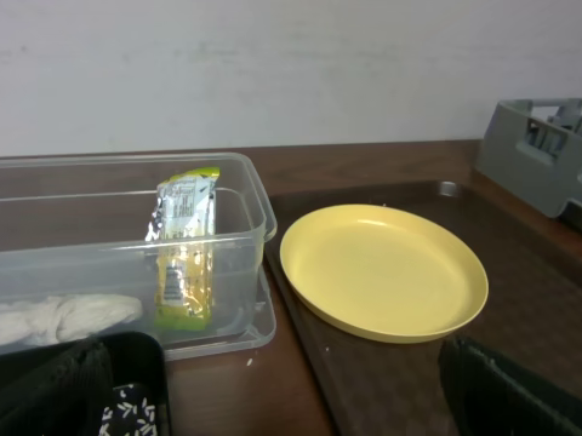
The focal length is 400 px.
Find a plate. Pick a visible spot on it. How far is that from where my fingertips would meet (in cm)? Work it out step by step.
Where the fingertips would meet: pixel (269, 358), depth: about 9.5 cm
Plate: pixel (387, 276), depth: about 36.5 cm
Ahead = object depth - fingertip depth = 36.5 - 9.5 = 27.0 cm
Right of the fingertips: about 10.7 cm
Down from the fingertips: about 2.0 cm
Distance = sqrt(ahead^2 + right^2 + down^2) = sqrt(27.0^2 + 10.7^2 + 2.0^2) = 29.1 cm
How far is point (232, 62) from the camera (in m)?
0.547
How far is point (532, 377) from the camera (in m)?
0.070
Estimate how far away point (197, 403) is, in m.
0.254
